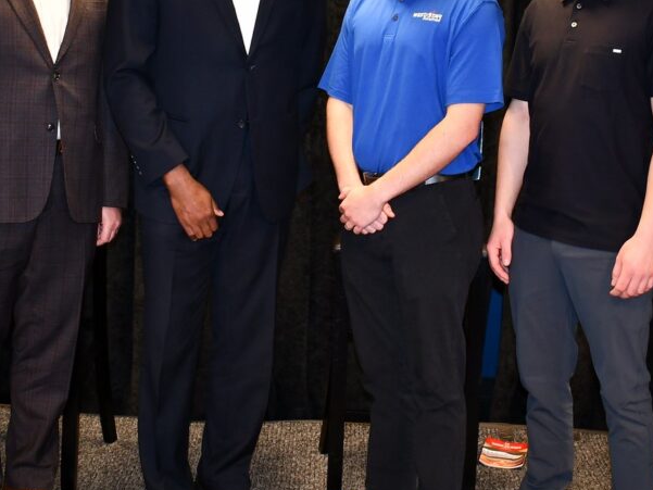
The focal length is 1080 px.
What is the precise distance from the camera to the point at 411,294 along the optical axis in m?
2.66

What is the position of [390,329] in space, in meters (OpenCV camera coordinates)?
(0.16, 0.22, 2.79)

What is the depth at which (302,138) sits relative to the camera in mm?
2912

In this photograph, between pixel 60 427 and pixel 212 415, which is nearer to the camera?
pixel 212 415

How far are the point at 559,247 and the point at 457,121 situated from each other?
41cm

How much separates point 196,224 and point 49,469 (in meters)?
0.85

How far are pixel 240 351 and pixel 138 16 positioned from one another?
3.03 feet

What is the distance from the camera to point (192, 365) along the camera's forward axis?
9.41 feet

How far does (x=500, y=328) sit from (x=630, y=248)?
157 centimetres

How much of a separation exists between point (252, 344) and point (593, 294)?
900 mm

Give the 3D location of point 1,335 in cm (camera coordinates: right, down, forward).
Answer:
(-86, 24, 285)

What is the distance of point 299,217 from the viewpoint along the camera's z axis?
12.7 feet

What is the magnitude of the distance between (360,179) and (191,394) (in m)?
0.74

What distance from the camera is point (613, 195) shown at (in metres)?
2.57

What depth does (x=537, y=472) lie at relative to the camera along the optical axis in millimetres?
2907

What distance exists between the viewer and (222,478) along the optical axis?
3.02m

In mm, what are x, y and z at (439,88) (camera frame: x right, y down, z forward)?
(271, -377, 2595)

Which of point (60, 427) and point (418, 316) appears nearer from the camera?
point (418, 316)

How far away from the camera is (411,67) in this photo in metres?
2.58

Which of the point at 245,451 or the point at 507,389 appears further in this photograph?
the point at 507,389

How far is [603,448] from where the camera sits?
3757 mm
